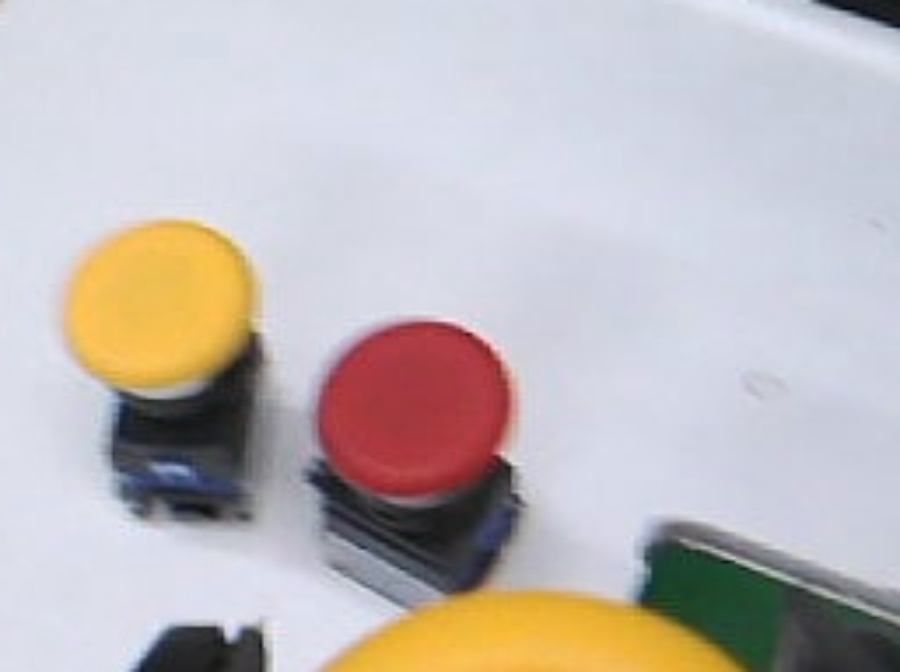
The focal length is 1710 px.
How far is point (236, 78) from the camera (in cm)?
45.2
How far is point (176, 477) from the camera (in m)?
0.372
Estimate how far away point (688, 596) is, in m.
0.313
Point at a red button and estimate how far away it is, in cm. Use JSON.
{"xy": [414, 407], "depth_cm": 32.9}
